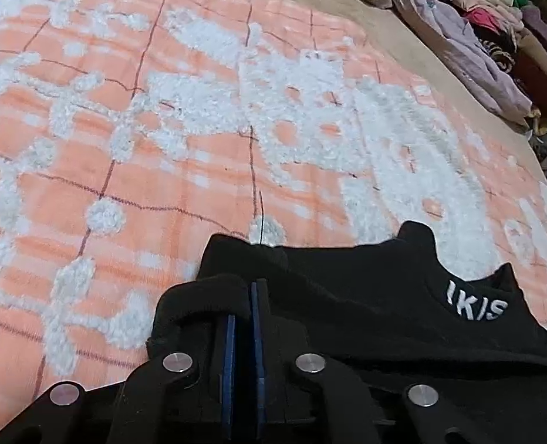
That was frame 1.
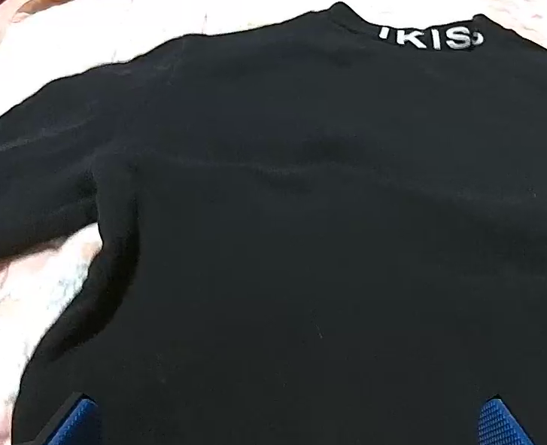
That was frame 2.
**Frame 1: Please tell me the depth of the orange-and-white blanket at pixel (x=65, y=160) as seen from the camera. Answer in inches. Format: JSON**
{"value_in": 5.8}

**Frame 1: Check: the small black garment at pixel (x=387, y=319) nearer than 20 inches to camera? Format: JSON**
{"value": true}

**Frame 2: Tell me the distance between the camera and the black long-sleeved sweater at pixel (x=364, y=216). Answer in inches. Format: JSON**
{"value_in": 8.6}

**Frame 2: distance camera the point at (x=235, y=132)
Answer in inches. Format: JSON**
{"value_in": 9.9}

